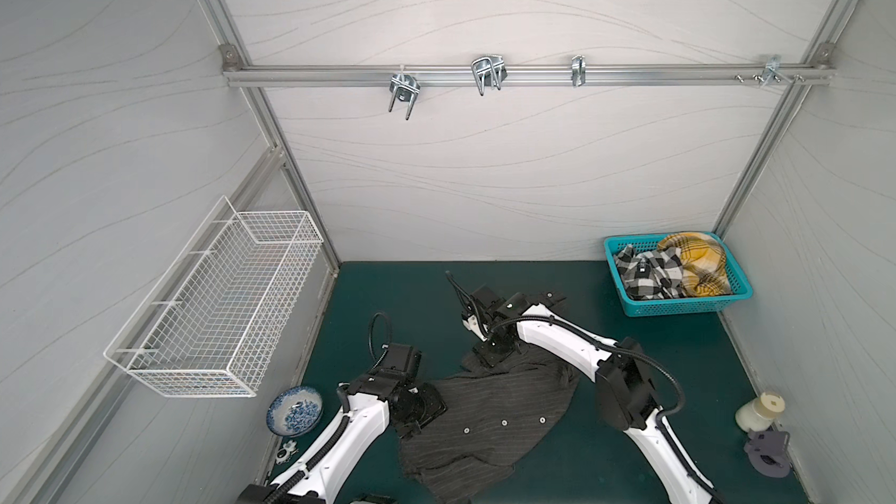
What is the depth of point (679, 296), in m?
1.089
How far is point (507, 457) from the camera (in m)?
0.828
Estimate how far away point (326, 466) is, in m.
0.462
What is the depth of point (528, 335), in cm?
70.8
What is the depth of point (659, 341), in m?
1.079
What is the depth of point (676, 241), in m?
1.144
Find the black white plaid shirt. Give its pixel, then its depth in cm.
(654, 274), 108.6 cm
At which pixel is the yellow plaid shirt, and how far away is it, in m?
(706, 273), 1.090 m
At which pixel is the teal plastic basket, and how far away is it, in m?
(656, 274), 1.087 m
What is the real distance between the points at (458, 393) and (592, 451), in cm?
33.2
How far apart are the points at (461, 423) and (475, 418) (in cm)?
3.6
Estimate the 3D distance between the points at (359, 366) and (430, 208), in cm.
56.7
